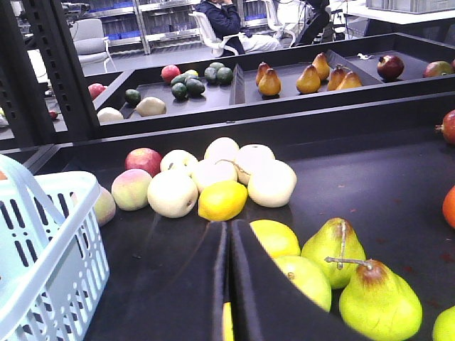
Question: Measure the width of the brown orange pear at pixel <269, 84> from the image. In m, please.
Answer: 0.067

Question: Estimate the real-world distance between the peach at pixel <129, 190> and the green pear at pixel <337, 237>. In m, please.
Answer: 0.378

